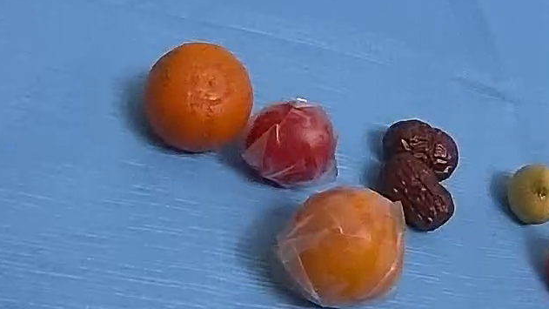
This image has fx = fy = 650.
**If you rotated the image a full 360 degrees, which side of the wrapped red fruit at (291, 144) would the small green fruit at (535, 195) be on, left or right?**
right

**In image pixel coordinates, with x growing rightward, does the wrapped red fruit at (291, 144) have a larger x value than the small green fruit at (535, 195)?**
no

